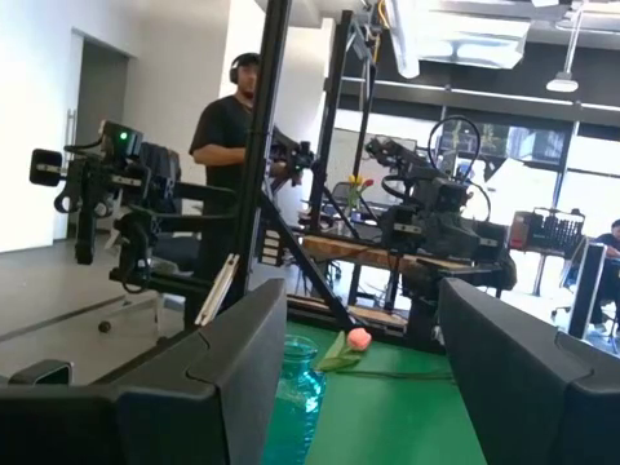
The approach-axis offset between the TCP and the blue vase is 17 centimetres.
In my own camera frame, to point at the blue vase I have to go down.
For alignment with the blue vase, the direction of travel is left.
